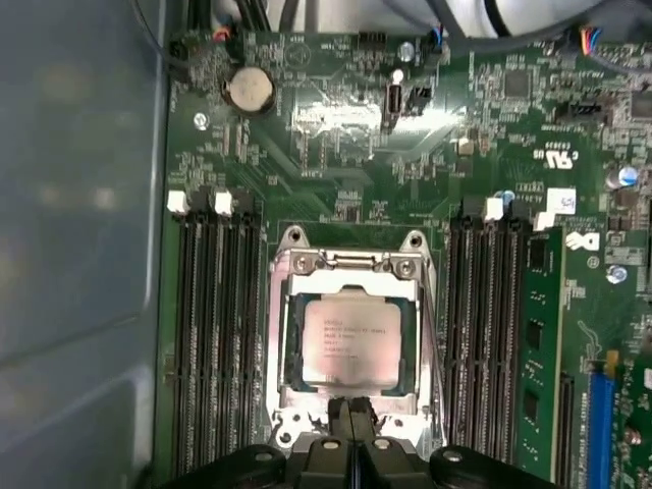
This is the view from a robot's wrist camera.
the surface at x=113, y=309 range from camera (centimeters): 16
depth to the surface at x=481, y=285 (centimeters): 18
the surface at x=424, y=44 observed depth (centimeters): 18
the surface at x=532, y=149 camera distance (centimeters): 19
